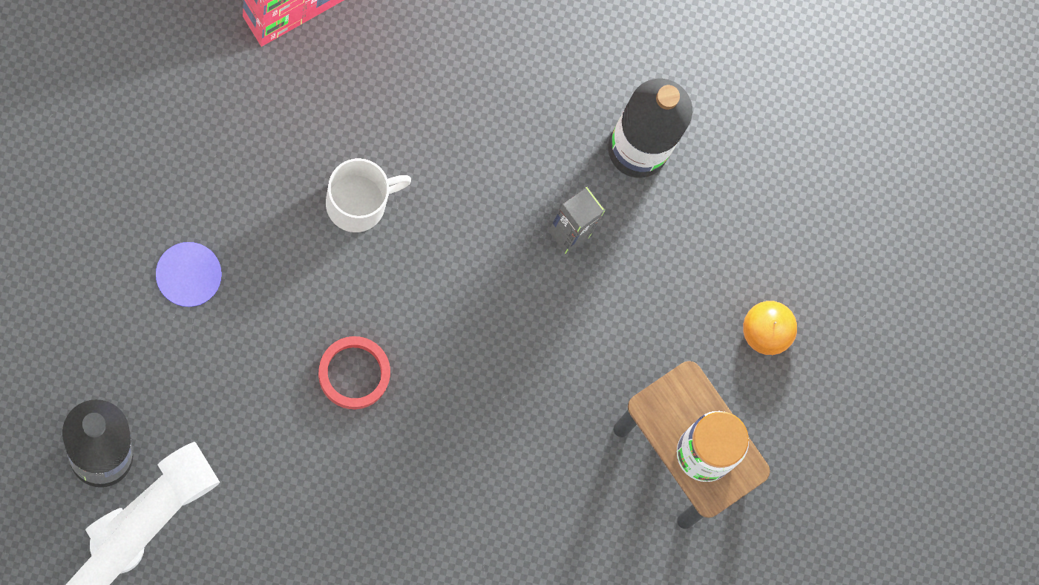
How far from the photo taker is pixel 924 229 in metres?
4.705

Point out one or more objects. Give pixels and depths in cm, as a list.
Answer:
- bottle (650, 128): 443.5 cm
- mug (360, 194): 463.1 cm

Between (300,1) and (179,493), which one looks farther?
(300,1)

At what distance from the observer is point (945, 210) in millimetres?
4713

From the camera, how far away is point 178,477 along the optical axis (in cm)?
418.6

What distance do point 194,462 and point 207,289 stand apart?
45.5cm

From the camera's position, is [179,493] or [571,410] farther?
[571,410]

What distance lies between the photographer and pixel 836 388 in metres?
4.650

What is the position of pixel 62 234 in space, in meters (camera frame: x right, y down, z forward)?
(-0.641, -0.082, 4.585)

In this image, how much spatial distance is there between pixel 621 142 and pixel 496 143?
202 millimetres

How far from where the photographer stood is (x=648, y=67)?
470.9cm

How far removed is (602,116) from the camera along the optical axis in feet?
15.386

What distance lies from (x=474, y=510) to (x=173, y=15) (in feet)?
2.711

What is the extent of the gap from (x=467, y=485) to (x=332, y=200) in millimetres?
443

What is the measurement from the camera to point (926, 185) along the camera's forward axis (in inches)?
185.71

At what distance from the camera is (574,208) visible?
446.8 centimetres

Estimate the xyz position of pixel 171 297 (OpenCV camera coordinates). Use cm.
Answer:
(-48.8, 0.7, 457.9)
